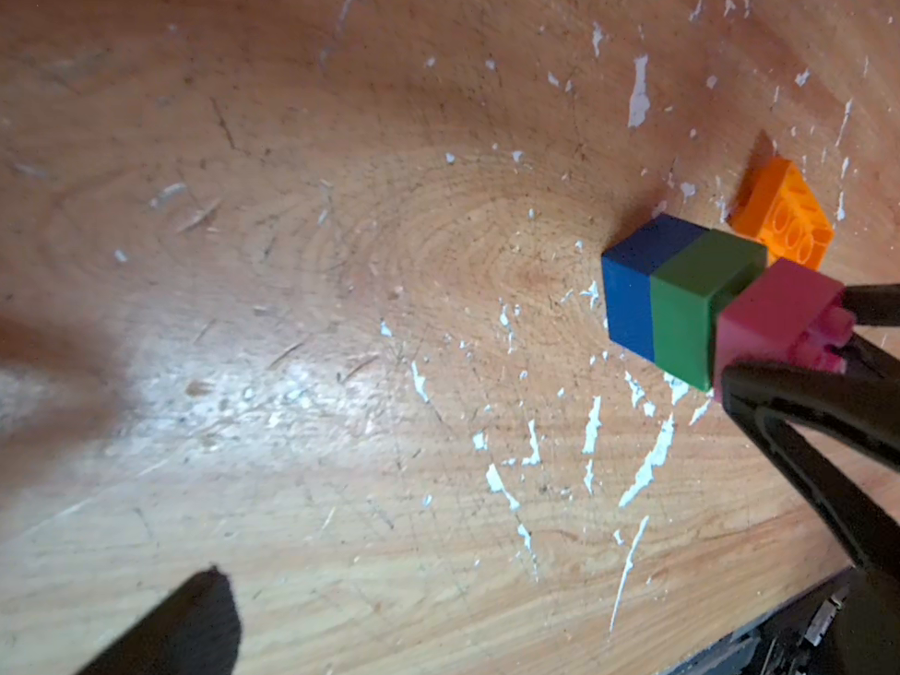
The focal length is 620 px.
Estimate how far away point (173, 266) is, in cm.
11.0
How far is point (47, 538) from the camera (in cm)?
10.8
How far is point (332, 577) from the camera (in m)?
0.153
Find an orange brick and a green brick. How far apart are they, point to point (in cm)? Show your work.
Orange brick: pixel (780, 216), depth ≈ 24.0 cm
Green brick: pixel (694, 285), depth ≈ 16.8 cm
Offset across the image ≈ 5.6 cm
Depth offset = 24.0 - 16.8 = 7.2 cm
Straight-line distance = √(offset across the image² + depth offset²) = √(5.6² + 7.2²) = 9.1 cm
